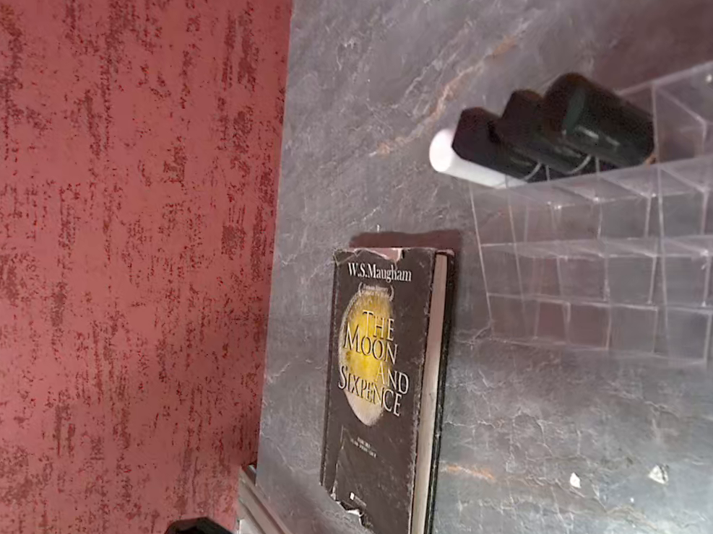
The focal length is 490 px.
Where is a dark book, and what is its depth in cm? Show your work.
Pixel: (394, 285)
Opposite edges: (375, 533), (396, 248)
Span in the image = √((396 − 375)² + (533 − 248)²) = 286 px
True span ≈ 21.6 cm
Distance = focal length × true span ÷ span in the image = 490 × 21.6 ÷ 286 = 37.0 cm
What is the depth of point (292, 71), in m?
0.575
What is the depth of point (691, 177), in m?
0.228
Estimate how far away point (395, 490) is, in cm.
37.7
